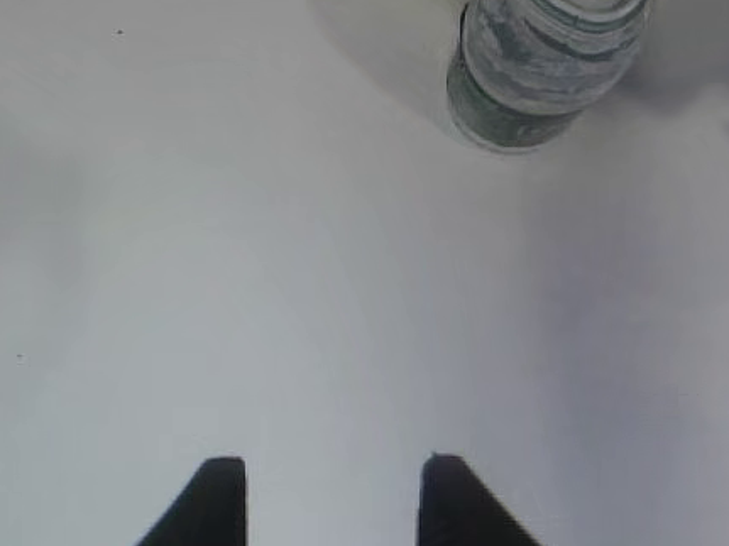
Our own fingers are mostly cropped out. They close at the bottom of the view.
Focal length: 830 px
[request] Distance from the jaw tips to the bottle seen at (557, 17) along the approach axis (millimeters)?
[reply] Roughly 164 mm
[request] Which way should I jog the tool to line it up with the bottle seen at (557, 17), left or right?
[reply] Right
